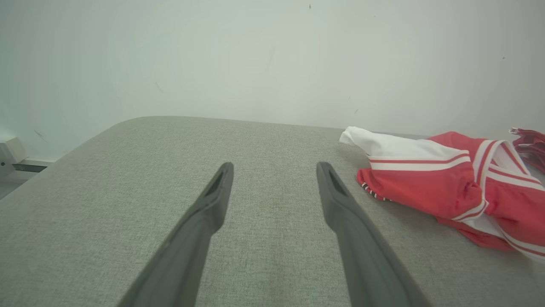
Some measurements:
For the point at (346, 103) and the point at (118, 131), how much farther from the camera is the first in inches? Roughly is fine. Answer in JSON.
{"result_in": 9}

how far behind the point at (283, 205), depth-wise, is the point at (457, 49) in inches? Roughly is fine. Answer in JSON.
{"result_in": 12}

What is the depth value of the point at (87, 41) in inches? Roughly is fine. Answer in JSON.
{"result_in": 21}

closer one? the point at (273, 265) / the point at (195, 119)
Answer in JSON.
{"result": "point at (273, 265)"}

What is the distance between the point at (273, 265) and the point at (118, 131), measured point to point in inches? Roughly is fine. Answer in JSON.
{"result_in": 16}

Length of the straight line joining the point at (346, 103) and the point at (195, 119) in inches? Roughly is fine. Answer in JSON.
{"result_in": 17}

